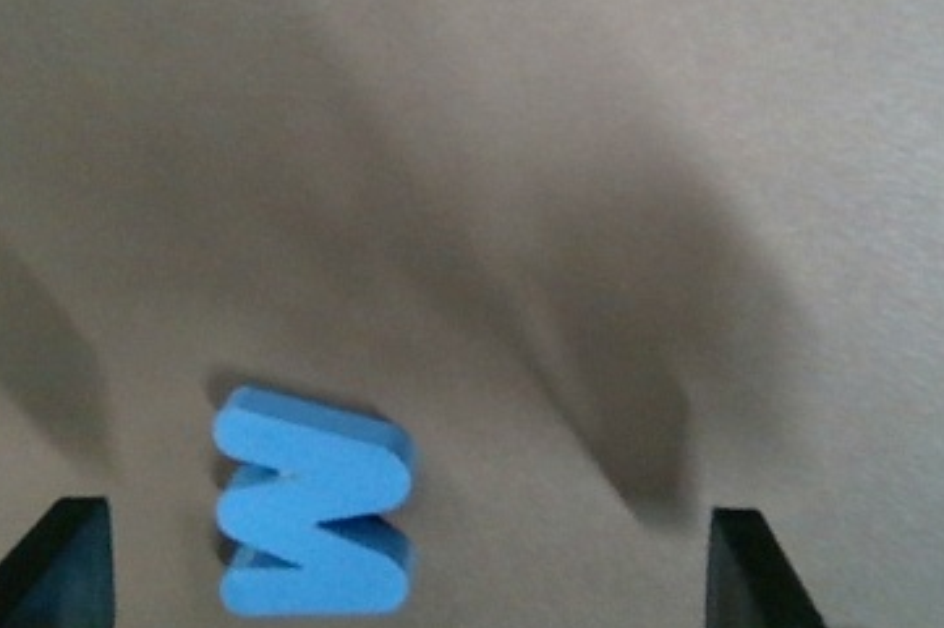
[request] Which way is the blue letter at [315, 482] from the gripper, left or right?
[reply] Left
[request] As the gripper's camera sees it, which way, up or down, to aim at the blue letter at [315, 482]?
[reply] Up
